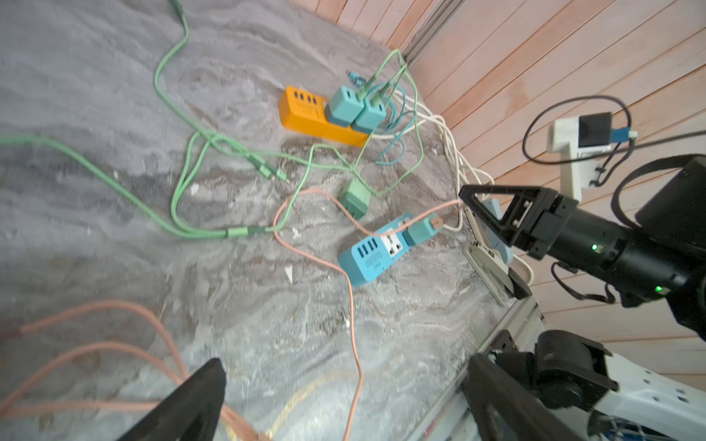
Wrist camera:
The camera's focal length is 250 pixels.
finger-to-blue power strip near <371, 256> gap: 23.1 centimeters.
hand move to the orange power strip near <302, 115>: Left by 6.1 centimeters; up by 6.0 centimeters; forward by 31.0 centimeters.
